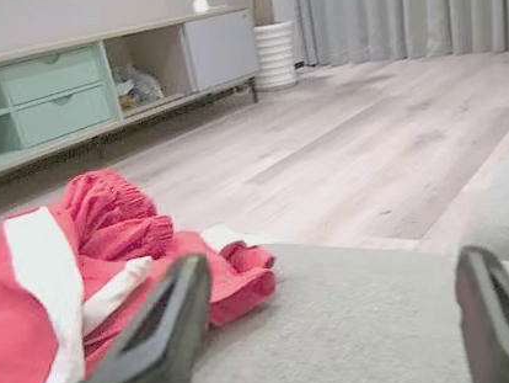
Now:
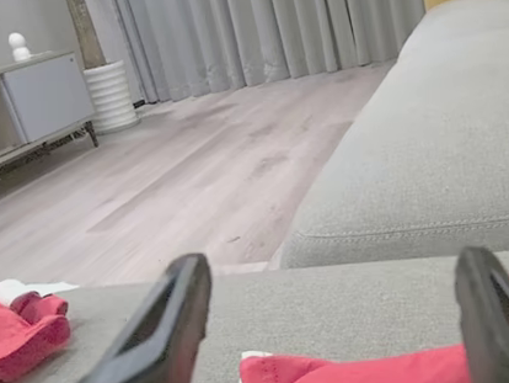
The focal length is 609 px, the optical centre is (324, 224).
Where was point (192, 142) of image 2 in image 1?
[348, 109]
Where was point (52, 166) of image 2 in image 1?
[214, 116]
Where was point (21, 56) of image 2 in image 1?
[200, 7]
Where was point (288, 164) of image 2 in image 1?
[446, 143]
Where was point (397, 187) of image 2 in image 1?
out of view
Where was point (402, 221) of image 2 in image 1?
out of view
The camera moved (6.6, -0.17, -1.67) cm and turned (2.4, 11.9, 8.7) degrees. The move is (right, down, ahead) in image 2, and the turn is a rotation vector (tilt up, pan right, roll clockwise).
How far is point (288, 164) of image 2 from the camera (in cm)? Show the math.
In image 1: (446, 143)
Lens distortion: small
Without the rotation = (446, 143) rotated by (-2.4, -11.9, -8.7) degrees = (307, 162)
Parallax in x = 307 − 288 = 19 px
Pixels from centre = 307 − 324 = -17 px
Depth = (focal length × move right − pixels from centre × move ahead) / parallax = (609 × 6.6 − (-17) × (-1.67)) / 19 = (4019.4 − 28.39) / 19 = 3991.01 / 19 = 210.1 cm
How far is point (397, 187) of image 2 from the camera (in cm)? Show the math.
In image 1: out of view, so can't triangulate
Depth by eye ≈ 64.8 cm
